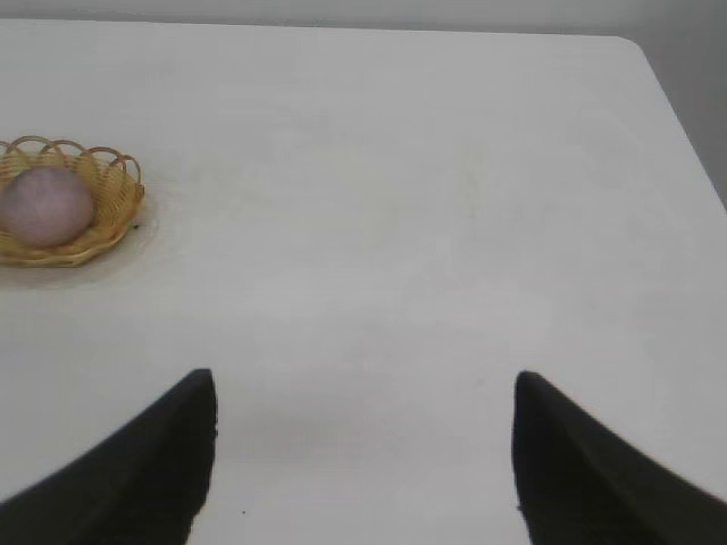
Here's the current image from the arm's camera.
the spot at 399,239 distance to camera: 451 millimeters.
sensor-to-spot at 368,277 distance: 424 millimeters.
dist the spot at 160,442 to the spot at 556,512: 66 millimeters.
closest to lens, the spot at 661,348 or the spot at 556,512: The spot at 556,512.
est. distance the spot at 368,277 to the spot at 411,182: 112 millimeters.
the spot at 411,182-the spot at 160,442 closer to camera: The spot at 160,442.
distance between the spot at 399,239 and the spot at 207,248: 146 millimeters.
